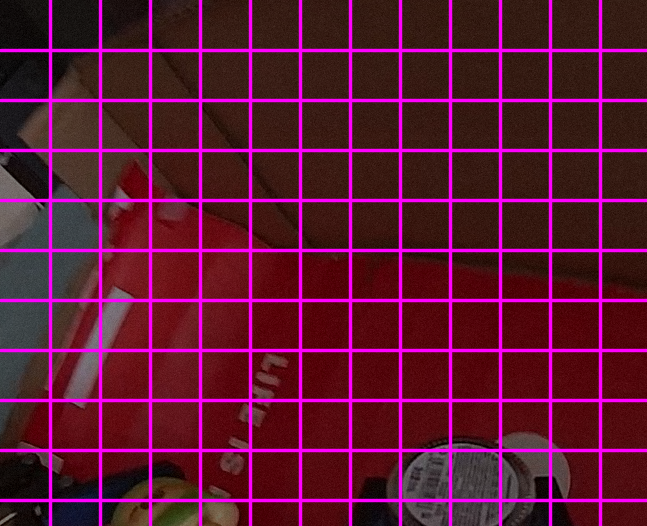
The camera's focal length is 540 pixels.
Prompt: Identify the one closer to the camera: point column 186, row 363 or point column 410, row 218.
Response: Point column 410, row 218

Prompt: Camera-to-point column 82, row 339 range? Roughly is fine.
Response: Around 24 centimetres

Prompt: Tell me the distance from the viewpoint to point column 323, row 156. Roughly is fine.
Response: Around 19 centimetres

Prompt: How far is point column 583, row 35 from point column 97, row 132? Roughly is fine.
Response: Around 21 centimetres

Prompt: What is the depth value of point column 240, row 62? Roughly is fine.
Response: Around 17 centimetres

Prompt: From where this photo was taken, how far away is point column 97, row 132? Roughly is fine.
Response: Around 23 centimetres

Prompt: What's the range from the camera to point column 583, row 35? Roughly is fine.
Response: Around 10 centimetres

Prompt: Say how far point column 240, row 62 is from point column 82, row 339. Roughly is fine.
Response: Around 15 centimetres

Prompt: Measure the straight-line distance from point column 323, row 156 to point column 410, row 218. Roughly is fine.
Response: Around 4 centimetres

